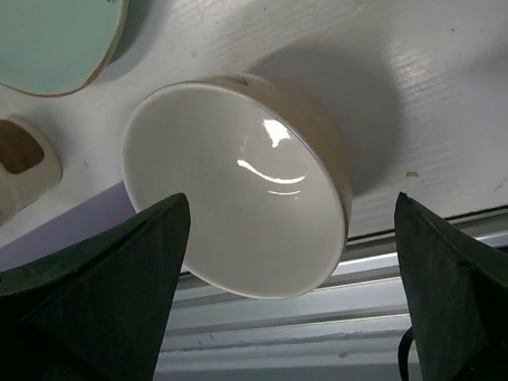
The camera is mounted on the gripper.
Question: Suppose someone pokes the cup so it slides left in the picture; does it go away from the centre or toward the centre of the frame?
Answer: Away from the centre.

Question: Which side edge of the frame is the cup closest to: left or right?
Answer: Left.

